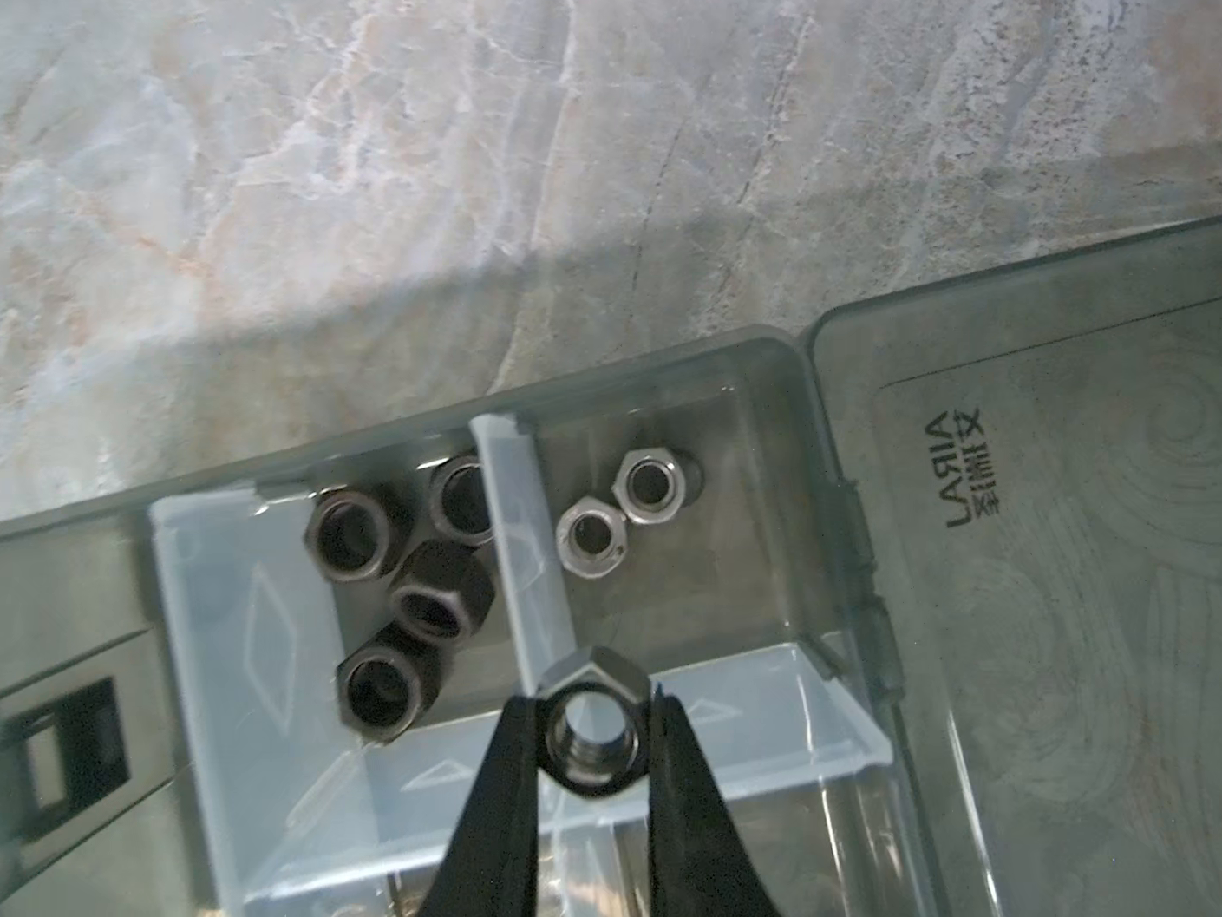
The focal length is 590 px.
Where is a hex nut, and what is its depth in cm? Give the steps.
Location: (442, 592)
Opposite edges: (420, 637), (465, 547)
Apparent size = sqrt((465 - 420)^2 + (637 - 547)^2) = 101 px
Real size ≈ 2.6 cm
Depth = focal length * real size / apparent size = 590 * 2.6 / 101 = 15.2 cm
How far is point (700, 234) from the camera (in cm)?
17.1
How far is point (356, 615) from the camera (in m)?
0.165
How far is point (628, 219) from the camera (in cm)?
17.2
